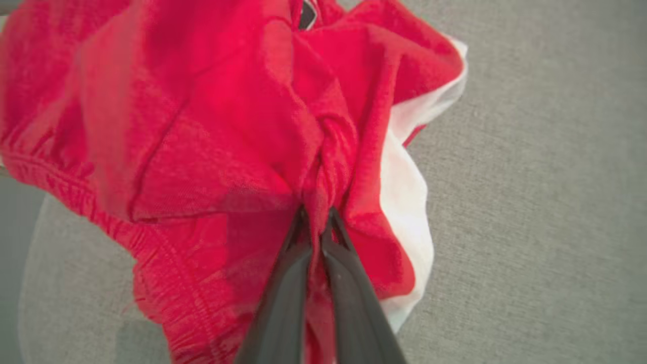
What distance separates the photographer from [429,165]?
0.126 meters

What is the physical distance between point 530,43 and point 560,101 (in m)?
0.040

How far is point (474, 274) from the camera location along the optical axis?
0.124 meters

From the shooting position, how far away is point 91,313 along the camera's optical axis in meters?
0.112

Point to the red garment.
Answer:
(217, 127)

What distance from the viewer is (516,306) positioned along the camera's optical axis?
0.125 meters

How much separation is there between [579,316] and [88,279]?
25.8 centimetres

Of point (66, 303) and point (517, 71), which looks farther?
point (517, 71)

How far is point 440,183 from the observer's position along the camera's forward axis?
126mm

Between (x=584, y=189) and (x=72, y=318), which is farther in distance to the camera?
(x=584, y=189)

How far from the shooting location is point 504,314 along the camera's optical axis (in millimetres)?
124

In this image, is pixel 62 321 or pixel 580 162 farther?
pixel 580 162

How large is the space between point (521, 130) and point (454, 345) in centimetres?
12.1

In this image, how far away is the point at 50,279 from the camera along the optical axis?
0.364ft

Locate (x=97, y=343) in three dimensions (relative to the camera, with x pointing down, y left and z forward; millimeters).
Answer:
(71, 107, 110)

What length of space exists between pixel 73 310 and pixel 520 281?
8.81 inches

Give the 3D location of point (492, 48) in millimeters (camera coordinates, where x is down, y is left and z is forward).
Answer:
(-86, -100, 140)

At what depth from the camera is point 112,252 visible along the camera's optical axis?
116 millimetres
